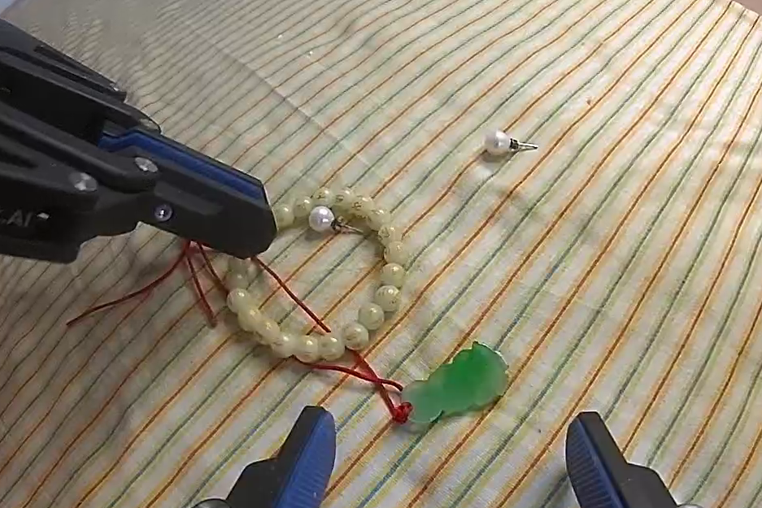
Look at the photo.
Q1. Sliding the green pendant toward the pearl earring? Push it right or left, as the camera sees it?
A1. left

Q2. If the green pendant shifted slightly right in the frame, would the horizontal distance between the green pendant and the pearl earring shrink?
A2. no

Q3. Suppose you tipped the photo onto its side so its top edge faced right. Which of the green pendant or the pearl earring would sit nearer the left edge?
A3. the green pendant

